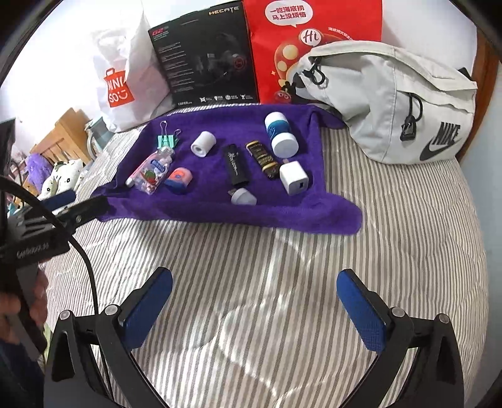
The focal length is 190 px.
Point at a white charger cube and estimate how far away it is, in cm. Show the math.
Location: (294, 177)
Opposite edges: (287, 163), (301, 192)
Size in the image = sqrt((301 - 287)^2 + (192 - 163)^2) = 32 px
Physical size: about 3.9 cm
Distance from the camera = focal length * physical size / size in the image = 190 * 3.9 / 32 = 23.2 cm
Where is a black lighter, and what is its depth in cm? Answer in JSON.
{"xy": [235, 166], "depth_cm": 25.6}
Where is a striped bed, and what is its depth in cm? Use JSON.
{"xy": [282, 267], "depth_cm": 19.7}
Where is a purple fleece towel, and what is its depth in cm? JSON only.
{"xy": [201, 213], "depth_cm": 21.3}
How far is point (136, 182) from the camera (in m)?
0.251
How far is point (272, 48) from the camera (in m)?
0.238
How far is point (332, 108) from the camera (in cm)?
30.6
